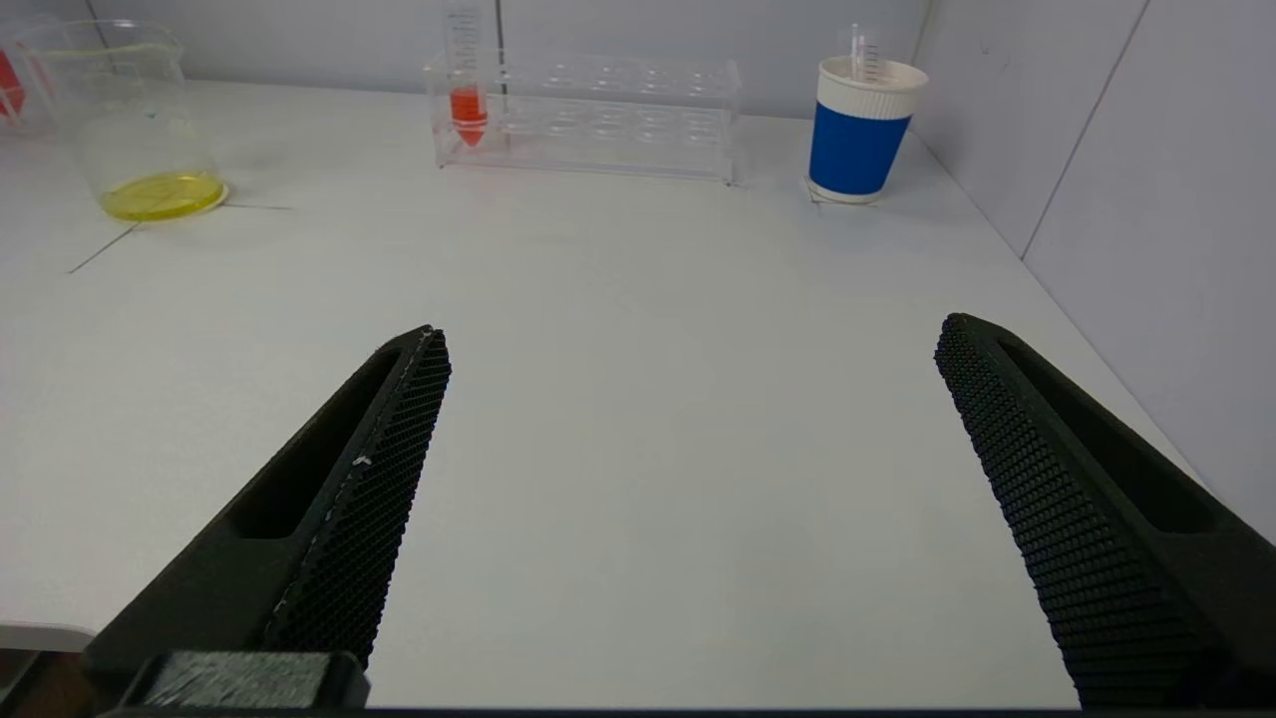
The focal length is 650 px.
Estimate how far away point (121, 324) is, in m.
0.340
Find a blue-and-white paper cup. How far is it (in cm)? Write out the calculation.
Pixel: (861, 108)
Edges: (860, 203), (872, 82)
Size in pixels = √((872 - 860)² + (203 - 82)²) = 122 px
Physical size ≈ 9.0 cm
Distance = focal length · physical size / size in pixels = 650 · 9.0 / 122 = 48.0 cm
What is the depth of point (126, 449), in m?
0.275
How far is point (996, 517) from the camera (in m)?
0.271
